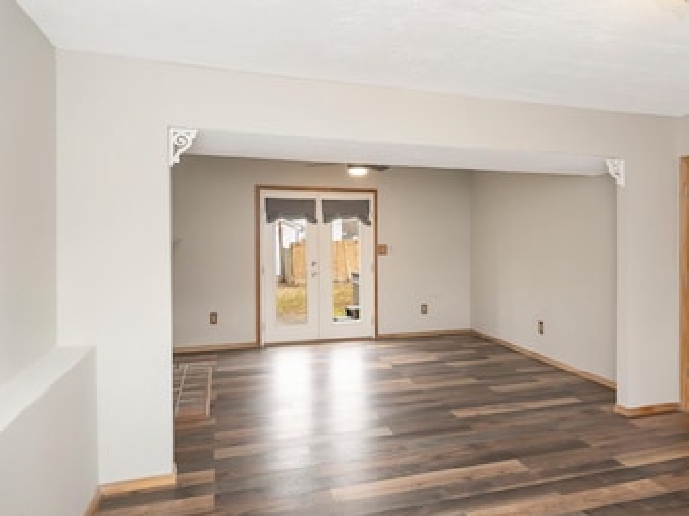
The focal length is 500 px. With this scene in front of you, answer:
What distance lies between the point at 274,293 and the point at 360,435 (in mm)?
3292

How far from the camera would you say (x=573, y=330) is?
4.98 m

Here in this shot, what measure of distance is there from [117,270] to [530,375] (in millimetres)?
3979

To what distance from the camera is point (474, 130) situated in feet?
11.0

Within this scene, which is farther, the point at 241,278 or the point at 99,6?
the point at 241,278

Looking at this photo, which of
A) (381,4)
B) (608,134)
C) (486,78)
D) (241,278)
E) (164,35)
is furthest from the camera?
(241,278)

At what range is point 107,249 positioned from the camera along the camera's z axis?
112 inches

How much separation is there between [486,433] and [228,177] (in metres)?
4.41

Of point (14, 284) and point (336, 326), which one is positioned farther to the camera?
point (336, 326)

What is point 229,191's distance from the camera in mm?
6427

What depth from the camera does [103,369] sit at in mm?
2868

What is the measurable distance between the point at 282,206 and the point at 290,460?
3939 millimetres

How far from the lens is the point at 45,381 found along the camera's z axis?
218 centimetres

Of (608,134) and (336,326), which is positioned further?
(336,326)

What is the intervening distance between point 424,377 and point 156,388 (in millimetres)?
2852

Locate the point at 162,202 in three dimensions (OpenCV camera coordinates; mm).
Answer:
(-998, -311, 2902)

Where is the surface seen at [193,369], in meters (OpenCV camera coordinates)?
(-1.55, 1.17, 5.43)

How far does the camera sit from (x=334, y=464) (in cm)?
316

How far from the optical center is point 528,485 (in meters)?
2.78

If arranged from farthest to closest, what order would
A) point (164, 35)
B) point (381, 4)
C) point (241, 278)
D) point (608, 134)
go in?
point (241, 278) → point (608, 134) → point (164, 35) → point (381, 4)

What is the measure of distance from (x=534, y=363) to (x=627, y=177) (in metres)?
2.51

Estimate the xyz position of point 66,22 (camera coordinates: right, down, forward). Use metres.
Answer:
(-1.25, -1.08, 2.41)

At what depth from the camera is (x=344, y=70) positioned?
9.50ft
